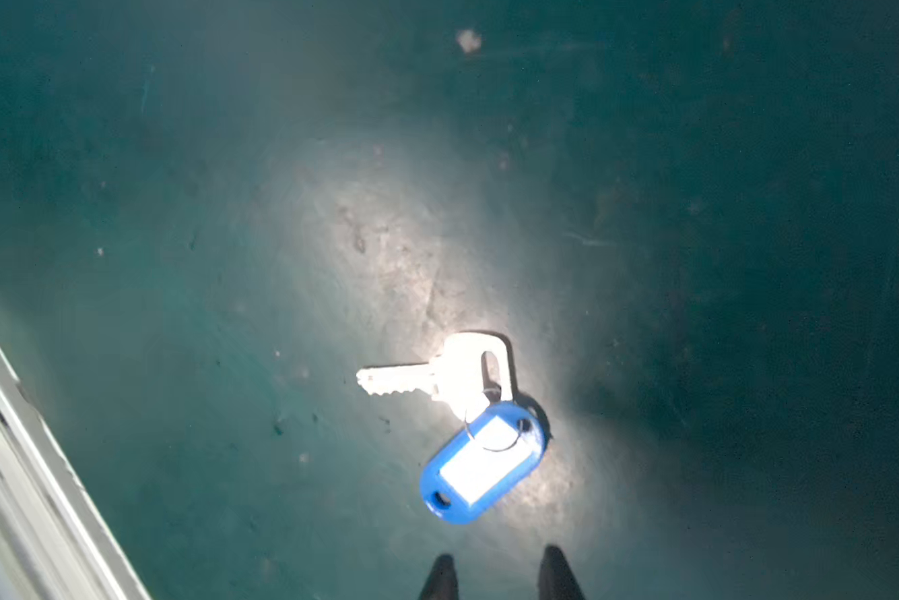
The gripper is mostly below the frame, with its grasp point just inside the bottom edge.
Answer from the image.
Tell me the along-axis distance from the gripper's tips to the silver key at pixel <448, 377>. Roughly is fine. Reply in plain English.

Only counting the approach direction, the silver key at pixel <448, 377> is forward of the fingertip plane by 5 centimetres.

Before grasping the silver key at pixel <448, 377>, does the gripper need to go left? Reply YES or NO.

YES.

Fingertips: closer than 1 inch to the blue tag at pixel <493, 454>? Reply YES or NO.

NO.

